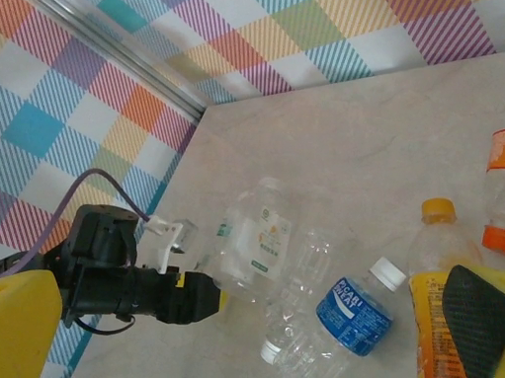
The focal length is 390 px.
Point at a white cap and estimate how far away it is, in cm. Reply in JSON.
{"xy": [389, 274], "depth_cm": 37.4}
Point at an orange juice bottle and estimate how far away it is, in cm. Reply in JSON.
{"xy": [440, 247], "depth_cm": 35.2}
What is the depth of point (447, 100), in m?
0.489
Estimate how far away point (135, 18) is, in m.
0.758
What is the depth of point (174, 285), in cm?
48.7
